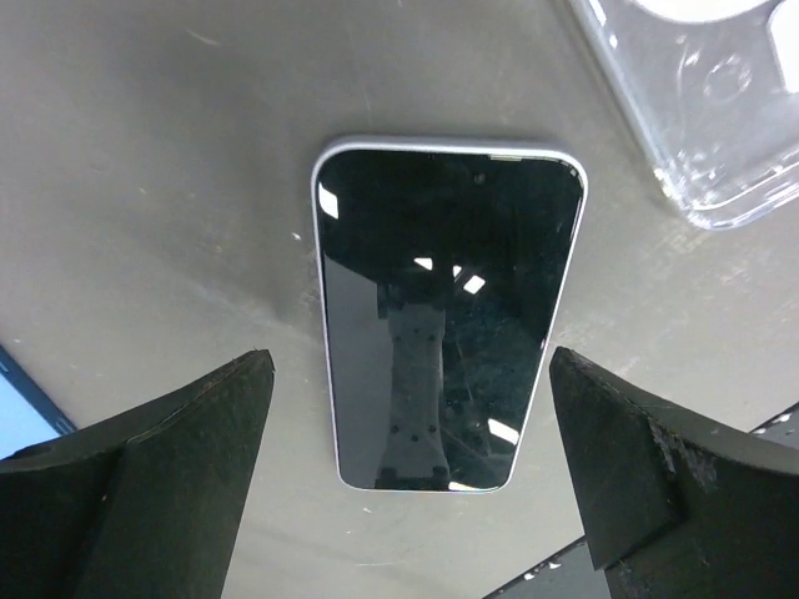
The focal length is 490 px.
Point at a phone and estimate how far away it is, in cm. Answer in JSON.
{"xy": [445, 236], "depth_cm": 13.5}
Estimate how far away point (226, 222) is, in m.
0.141
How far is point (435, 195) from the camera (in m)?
0.127
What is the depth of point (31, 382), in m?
0.176
